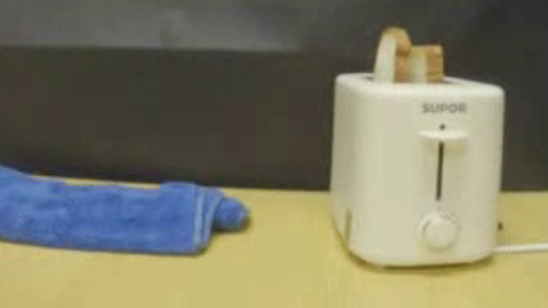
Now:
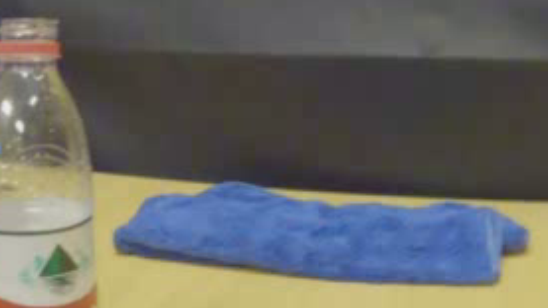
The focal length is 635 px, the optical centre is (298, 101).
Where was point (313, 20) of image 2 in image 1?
[66, 15]
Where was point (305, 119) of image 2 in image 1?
[57, 108]
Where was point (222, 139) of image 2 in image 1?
out of view
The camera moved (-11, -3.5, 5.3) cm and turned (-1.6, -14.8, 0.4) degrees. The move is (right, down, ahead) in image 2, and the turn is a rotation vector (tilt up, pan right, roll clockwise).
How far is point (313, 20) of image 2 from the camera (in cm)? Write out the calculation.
Match in image 1: (66, 15)
Lens distortion: too large to triangulate
Depth by eye ≈ 76.2 cm
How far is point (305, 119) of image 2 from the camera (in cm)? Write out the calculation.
Match in image 1: (57, 108)
Lens distortion: too large to triangulate
Depth by eye ≈ 77.6 cm
